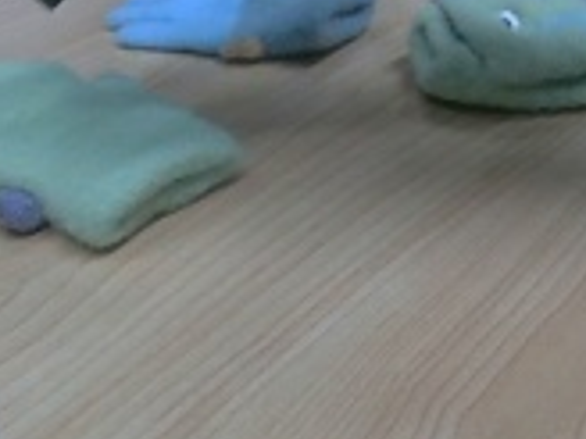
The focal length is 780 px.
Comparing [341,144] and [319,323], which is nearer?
[319,323]

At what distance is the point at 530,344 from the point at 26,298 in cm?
13.3

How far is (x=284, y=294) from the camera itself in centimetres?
20.6

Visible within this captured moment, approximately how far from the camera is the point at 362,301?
0.665 ft

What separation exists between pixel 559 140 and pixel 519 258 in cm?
7.3

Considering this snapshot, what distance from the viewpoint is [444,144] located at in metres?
0.271

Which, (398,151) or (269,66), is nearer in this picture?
(398,151)

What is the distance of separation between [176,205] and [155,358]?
2.63 inches

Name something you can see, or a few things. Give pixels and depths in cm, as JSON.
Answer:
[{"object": "folded green glove", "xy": [58, 148], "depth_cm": 24.5}, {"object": "blue glove", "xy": [244, 12], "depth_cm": 36.3}]

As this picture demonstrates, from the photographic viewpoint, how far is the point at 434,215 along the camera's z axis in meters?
0.235

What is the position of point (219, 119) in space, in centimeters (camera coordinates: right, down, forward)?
(-2.8, -3.7, 29.8)

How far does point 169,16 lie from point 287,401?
25.1 cm

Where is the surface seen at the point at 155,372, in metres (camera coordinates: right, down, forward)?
(-0.033, 0.037, 0.183)

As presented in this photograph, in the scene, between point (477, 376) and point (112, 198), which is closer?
point (477, 376)

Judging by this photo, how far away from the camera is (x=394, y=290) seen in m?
0.205

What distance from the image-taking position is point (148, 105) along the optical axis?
265mm

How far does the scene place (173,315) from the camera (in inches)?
7.91

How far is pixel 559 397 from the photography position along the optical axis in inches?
6.71
